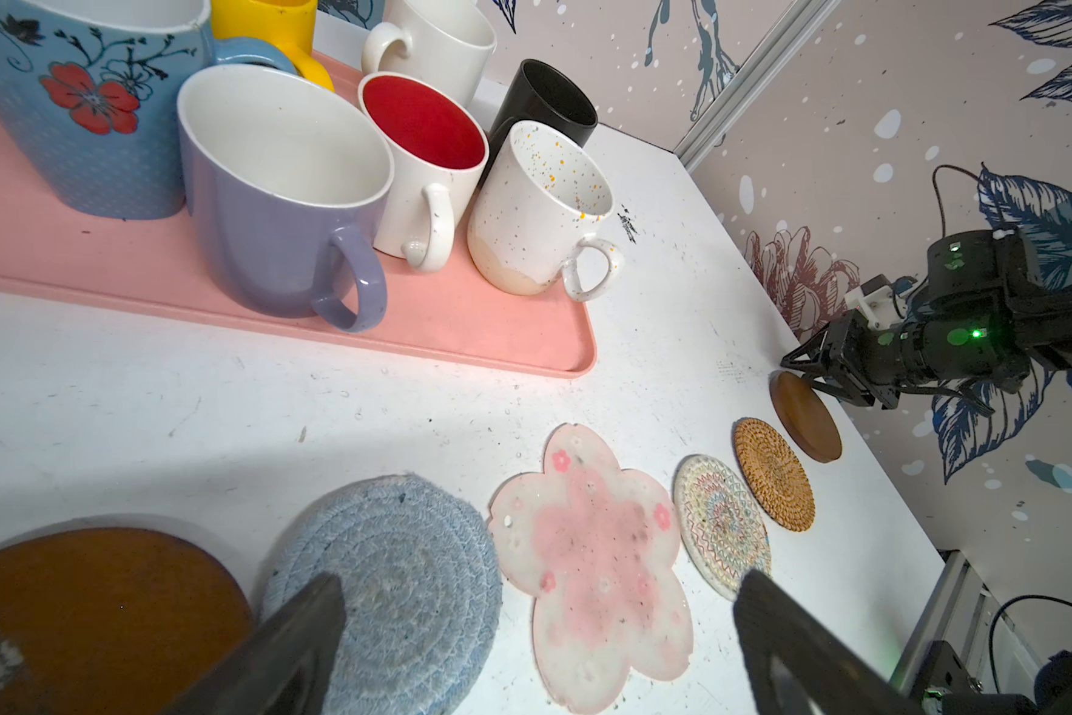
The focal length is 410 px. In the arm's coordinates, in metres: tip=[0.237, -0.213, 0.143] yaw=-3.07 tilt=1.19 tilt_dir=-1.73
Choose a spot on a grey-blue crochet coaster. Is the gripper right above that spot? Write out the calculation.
Grey-blue crochet coaster: at (398, 569)
Spot straight below the gripper: (388, 646)
Gap right in the image ~ -0.002 m
Gap up in the image ~ 0.029 m
Image right, in the arm's axes = (cos(yaw), sin(yaw)) = (cos(-3.07), sin(-3.07)) = (-0.997, -0.072)
Image up, in the arm's axes = (-sin(yaw), cos(yaw)) = (0.072, -0.997)
Move = gap right * image right + gap up * image up = -0.002 * (-0.997, -0.072) + 0.029 * (0.072, -0.997) = (0.004, -0.029) m
New position = tip + move = (0.237, -0.213) + (0.004, -0.029) = (0.241, -0.242) m
Length of the move = sqrt(0.004**2 + (-0.029)**2) = 0.029 m
Lined up (within 0.02 m)? 0.029 >= 0.02, so no
